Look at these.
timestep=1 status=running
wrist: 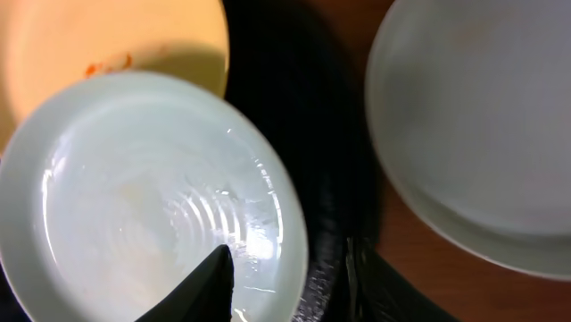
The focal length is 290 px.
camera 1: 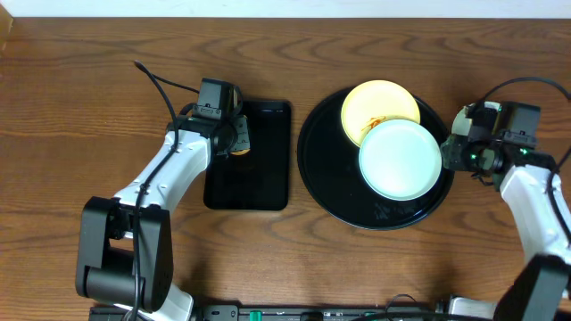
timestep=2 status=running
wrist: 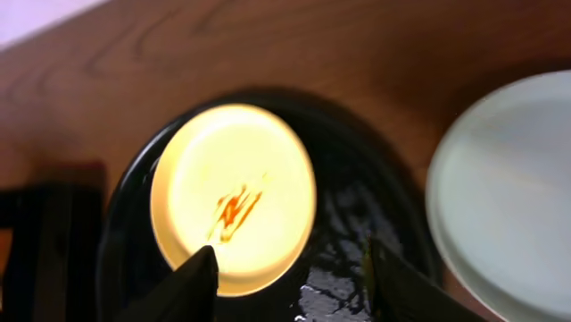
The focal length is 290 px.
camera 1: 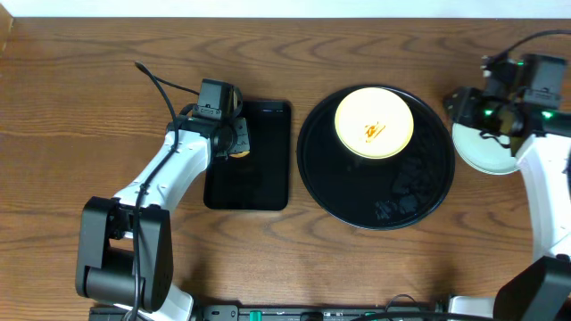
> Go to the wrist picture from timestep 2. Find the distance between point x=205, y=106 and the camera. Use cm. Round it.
~33 centimeters.
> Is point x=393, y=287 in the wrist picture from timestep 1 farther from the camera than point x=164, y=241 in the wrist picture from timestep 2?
No.
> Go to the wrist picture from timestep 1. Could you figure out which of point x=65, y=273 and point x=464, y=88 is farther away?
Point x=65, y=273.
